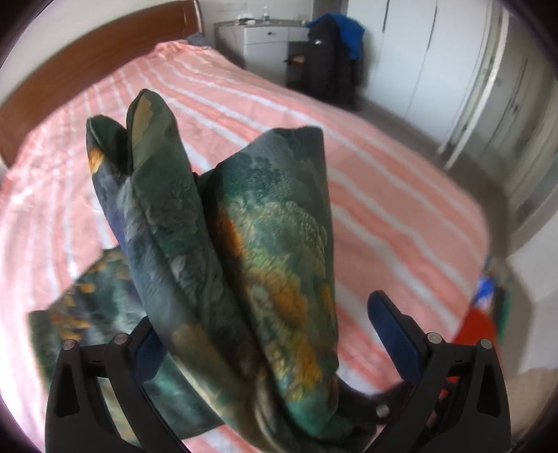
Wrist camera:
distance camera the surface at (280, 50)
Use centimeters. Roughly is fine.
123 cm
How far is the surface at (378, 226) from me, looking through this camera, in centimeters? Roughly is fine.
35 cm
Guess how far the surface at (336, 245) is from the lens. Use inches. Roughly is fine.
13 in
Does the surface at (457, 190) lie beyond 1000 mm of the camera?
Nope
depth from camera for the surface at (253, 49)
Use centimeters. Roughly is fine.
112 cm
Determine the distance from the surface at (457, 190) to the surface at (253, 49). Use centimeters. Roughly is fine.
151 cm
